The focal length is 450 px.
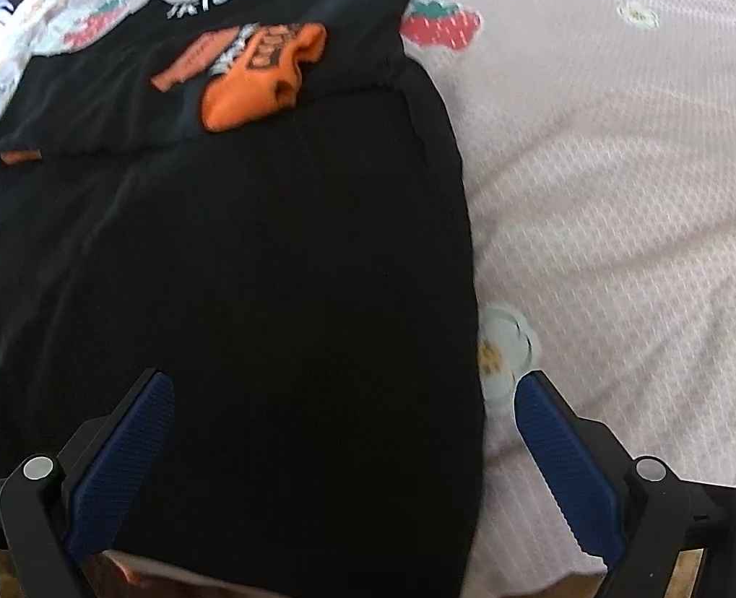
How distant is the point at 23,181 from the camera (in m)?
0.242

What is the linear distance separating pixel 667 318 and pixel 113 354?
0.216 m

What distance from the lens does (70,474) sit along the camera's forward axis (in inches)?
2.60

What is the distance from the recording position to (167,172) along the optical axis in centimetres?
21.1

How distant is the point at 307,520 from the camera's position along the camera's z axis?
12.9 cm

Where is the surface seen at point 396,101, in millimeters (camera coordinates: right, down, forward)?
(15, -97, 203)

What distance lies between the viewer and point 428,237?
157 millimetres

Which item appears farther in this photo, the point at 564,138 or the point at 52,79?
the point at 52,79

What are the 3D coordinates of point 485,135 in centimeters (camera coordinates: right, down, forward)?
(5.5, -7.5, 19.1)

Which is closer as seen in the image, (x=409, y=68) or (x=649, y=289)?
(x=649, y=289)

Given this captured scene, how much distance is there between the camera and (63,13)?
1.394 feet

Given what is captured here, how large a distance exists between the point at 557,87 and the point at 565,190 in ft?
0.280

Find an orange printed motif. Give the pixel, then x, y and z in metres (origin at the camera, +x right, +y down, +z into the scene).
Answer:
(252,94), at (-0.063, -0.111, 0.218)

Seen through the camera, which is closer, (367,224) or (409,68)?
(367,224)

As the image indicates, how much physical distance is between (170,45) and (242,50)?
0.303ft

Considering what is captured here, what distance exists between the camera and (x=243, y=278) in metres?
0.168

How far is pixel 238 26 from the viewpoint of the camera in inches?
11.25

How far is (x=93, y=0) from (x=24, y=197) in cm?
45.4
